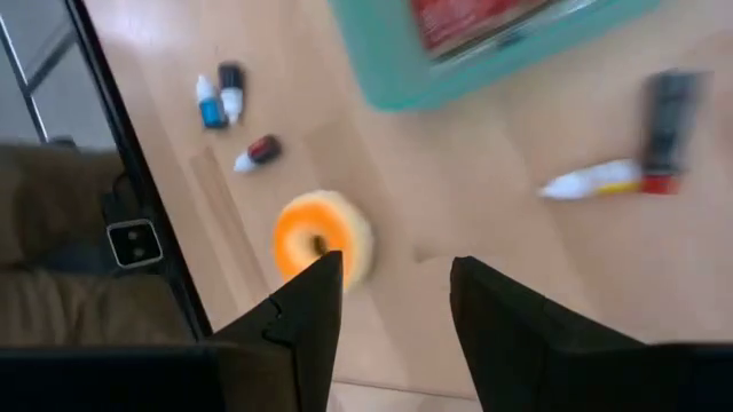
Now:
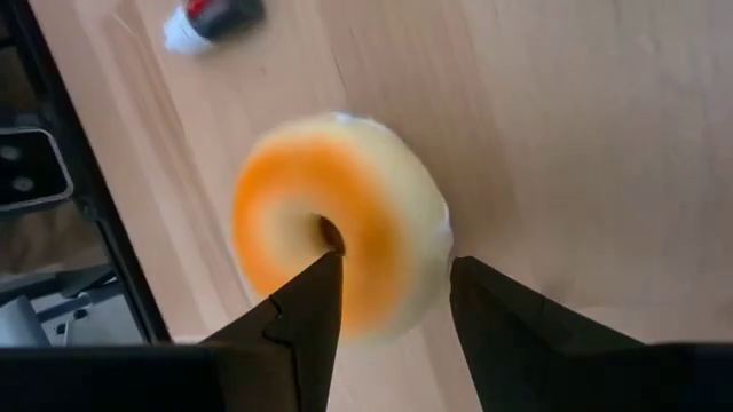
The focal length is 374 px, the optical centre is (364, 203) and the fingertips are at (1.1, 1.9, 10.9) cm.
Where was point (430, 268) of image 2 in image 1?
[366, 253]
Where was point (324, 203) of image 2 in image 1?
[319, 229]
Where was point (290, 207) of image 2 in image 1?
[300, 229]
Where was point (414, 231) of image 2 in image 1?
[358, 238]
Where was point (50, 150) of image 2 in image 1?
[152, 233]
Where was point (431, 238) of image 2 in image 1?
[365, 240]
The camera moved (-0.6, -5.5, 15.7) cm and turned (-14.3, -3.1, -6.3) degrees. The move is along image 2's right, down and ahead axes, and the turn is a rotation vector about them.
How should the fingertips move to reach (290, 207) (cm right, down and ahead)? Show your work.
Match in image 1: (300, 229)
Lens distortion: small
Without the rotation = (300, 229) rotated by (14.3, 3.1, 6.3) degrees = (323, 129)
Disparity in y = 129 - 207 = -78 px
Pixels from centre = 129 - 203 = -74 px
Depth = (focal length * move down - pixels from centre * move ahead) / disparity = (374 * (-5.5) - (-74) * 15.7) / (-78) = (-2057 - (-1161.8)) / (-78) = -895.2 / (-78) = 11.5 cm
Right of the camera = (x - centre x) * depth / focal length = (290 - 364) * 11.5 / 374 = -2.3 cm
Down from the camera = (y - centre y) * depth / focal length = (207 - 203) * 11.5 / 374 = 0.1 cm
From the fingertips = (right, down, depth) - fingertips = (-2.3, 0.1, 11.5) - (1.1, 1.9, 10.9) = (-3.4, -1.8, 0.6) cm
Is that point where the fingertips would close? maybe
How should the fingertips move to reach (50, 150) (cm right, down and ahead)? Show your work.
Match in image 1: (152, 233)
Lens distortion: small
Without the rotation = (152, 233) rotated by (14.3, 3.1, 6.3) degrees = (177, 117)
Disparity in x = 177 - 50 = 127 px
Pixels from centre = 177 - 364 = -187 px
Depth = (focal length * move right - pixels from centre * move ahead) / disparity = (374 * (-0.6) - (-187) * 15.7) / 127 = (-224.4 - (-2935.9)) / 127 = 2711.5 / 127 = 21.4 cm
Right of the camera ~ -18.2 cm
Down from the camera ~ -3.1 cm
From the fingertips = (right, down, depth) - fingertips = (-18.2, -3.1, 21.4) - (1.1, 1.9, 10.9) = (-19.3, -5.0, 10.5) cm
Is that point where the fingertips would close? no
